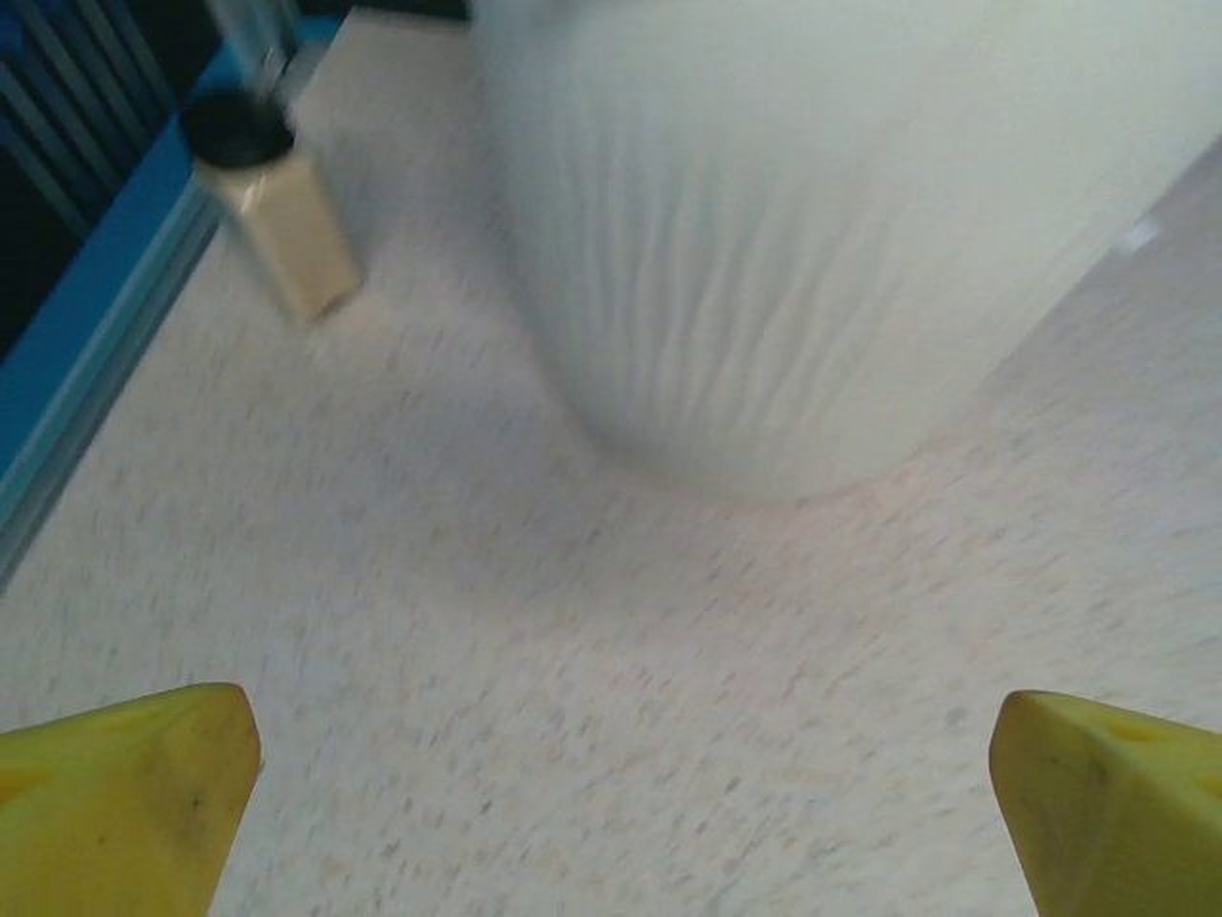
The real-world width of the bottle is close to 4 centimetres.
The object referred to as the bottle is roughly 10 centimetres long.
